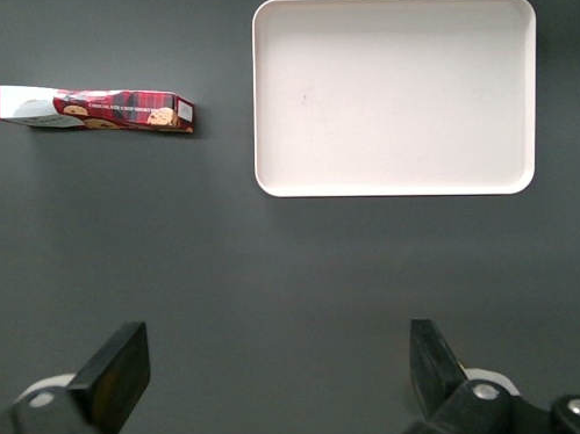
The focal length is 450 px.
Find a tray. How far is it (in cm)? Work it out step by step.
Pixel: (394, 185)
Opposite edges: (254, 98), (535, 94)
Size in pixels = sqrt((535 - 254)**2 + (98 - 94)**2) = 281 px
Actual size ~ 38.3 cm
Distance from the camera = focal length * actual size / size in pixels = 450 * 38.3 / 281 = 61.3 cm
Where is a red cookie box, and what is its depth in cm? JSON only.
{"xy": [90, 111], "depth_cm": 55.5}
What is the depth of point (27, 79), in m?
0.625
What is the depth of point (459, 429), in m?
0.086
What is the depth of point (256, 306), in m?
0.633
